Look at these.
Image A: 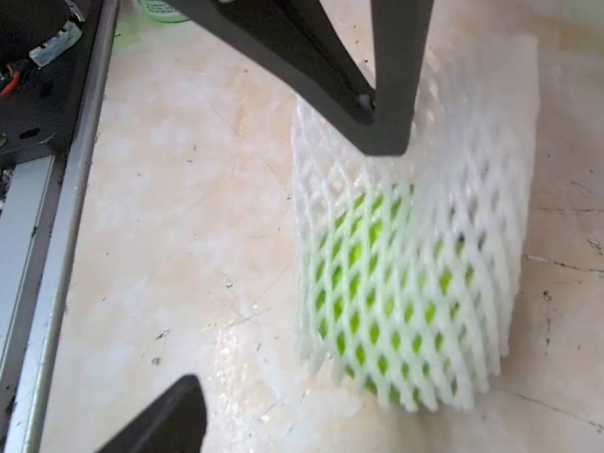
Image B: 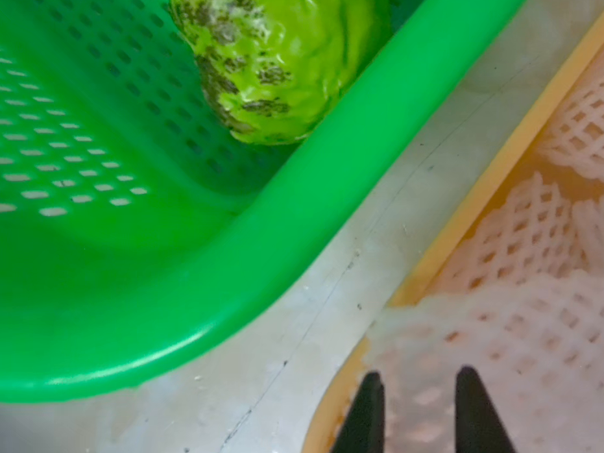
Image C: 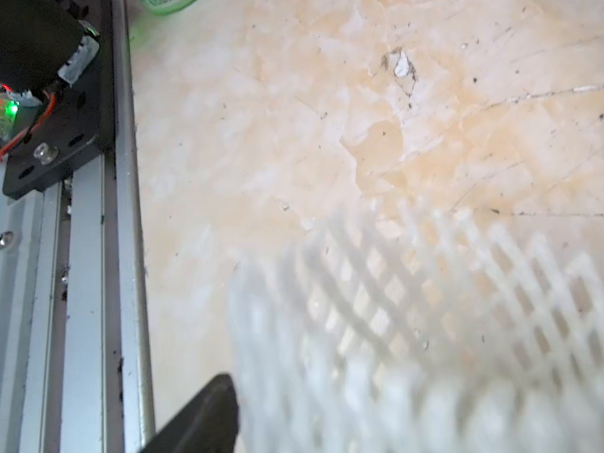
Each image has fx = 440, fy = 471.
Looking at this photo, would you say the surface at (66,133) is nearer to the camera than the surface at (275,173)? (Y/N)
N.

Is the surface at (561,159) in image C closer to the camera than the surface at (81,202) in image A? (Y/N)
Y.

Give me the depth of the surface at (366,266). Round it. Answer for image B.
7 inches.

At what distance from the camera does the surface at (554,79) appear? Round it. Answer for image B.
4 inches.

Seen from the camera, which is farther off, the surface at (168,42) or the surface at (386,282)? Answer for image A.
The surface at (168,42).

